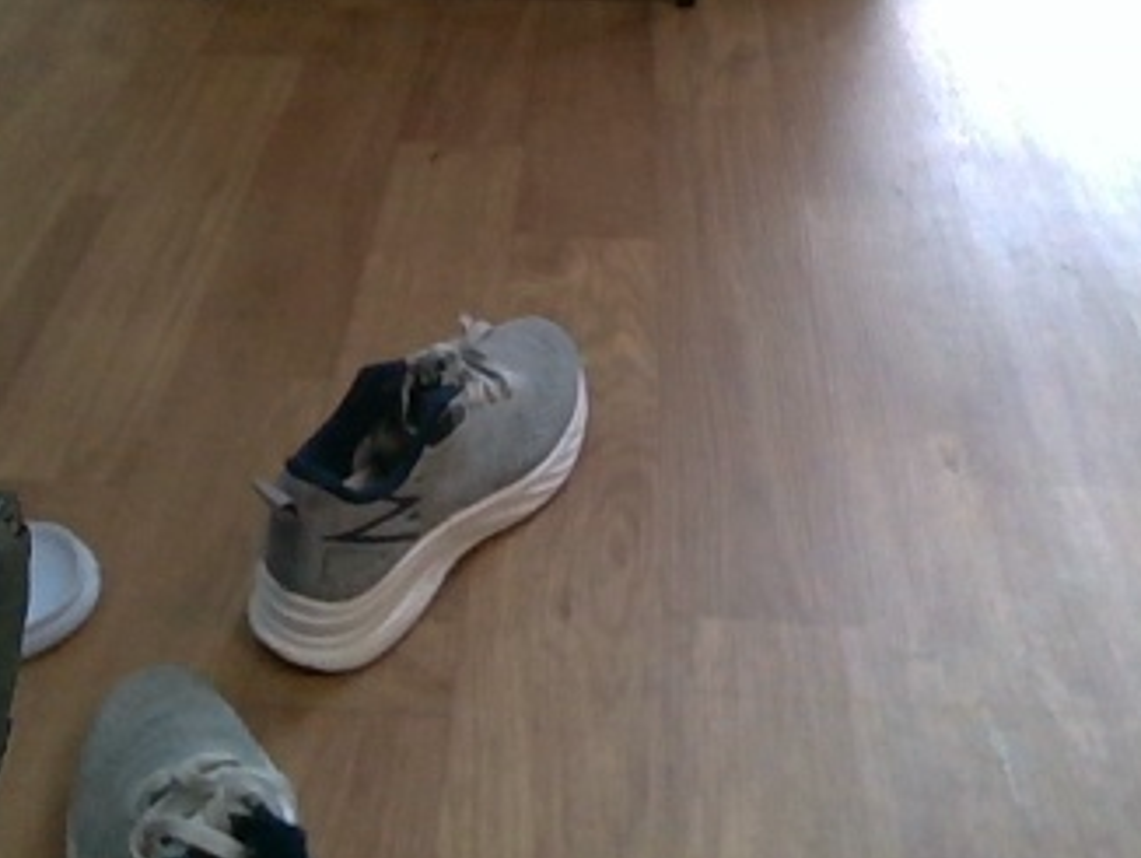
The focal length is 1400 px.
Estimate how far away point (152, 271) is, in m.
0.992
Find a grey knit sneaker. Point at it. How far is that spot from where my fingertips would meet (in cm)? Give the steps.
Where the fingertips would meet: pixel (603, 543), depth ≈ 10.0 cm
Grey knit sneaker: pixel (449, 443), depth ≈ 70.3 cm
Ahead = object depth - fingertip depth = 70.3 - 10.0 = 60.3 cm
Right of the fingertips ≈ -3.0 cm
Down from the fingertips ≈ 8.5 cm
Distance = √(ahead² + right² + down²) = √(60.3² + (-3.0)² + 8.5²) = 61.0 cm
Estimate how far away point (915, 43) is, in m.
1.286
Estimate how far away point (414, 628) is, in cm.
72.5
